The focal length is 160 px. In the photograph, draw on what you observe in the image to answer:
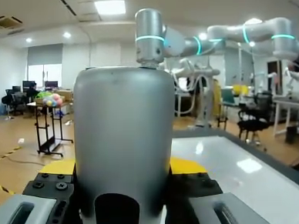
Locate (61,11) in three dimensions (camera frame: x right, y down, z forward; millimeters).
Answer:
(-1837, -2123, 2601)

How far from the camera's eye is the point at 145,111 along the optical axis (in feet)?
0.229

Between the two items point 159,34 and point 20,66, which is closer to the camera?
point 159,34

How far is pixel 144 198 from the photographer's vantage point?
76mm

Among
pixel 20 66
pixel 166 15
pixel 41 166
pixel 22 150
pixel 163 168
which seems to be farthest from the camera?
pixel 20 66

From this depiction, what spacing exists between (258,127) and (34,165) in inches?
124.49

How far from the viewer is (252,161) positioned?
1.480ft

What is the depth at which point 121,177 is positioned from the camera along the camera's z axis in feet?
0.233

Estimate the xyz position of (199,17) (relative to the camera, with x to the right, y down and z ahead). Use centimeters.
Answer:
(130.1, -223.6, 337.4)

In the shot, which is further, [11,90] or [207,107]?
[11,90]

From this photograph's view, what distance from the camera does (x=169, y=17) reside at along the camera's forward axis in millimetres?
3451

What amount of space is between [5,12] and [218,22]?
5.128 meters

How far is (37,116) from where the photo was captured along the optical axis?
1974 mm

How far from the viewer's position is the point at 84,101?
6.9 cm

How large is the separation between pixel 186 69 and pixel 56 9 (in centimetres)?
297.5

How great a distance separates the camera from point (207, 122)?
7.732 feet

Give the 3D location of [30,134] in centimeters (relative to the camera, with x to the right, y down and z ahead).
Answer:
(-233.5, 54.0, 262.1)

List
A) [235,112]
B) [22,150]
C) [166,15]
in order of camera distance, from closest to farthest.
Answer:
1. [22,150]
2. [166,15]
3. [235,112]

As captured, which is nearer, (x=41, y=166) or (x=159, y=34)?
(x=159, y=34)

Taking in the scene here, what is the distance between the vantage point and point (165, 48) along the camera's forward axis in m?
0.544

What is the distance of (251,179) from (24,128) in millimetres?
4012

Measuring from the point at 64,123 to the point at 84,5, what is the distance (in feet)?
9.491
